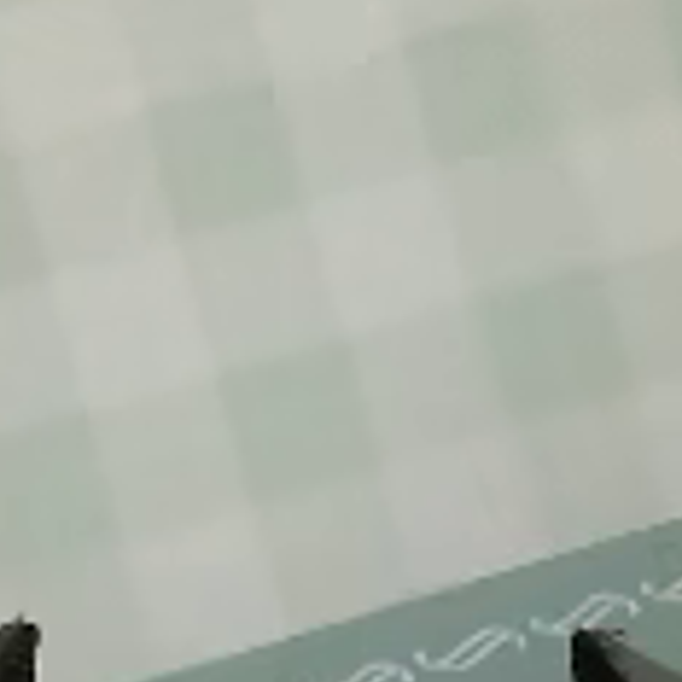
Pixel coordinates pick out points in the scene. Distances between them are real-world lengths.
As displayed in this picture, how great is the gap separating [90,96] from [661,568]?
214 millimetres

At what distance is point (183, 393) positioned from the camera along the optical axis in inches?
15.73

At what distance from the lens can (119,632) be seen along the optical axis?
0.389m

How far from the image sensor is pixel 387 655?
394 mm

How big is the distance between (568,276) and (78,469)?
0.498ft

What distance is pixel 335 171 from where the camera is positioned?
0.411 meters

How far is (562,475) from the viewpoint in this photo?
1.329 ft

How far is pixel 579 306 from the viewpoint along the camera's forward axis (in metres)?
0.412

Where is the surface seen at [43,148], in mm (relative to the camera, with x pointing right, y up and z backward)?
(-85, 55, -405)

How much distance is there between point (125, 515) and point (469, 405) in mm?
104

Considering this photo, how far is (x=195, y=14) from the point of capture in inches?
16.28

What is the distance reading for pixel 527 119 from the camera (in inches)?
16.44

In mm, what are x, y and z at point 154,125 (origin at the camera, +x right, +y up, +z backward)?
(-54, 62, -409)

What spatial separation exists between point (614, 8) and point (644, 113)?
1.27 inches

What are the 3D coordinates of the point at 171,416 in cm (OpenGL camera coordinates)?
(-4.8, -2.2, -39.8)

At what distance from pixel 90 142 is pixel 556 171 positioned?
0.444 feet

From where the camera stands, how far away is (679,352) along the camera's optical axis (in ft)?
1.354

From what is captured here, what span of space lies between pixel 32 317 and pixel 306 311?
7.8 cm
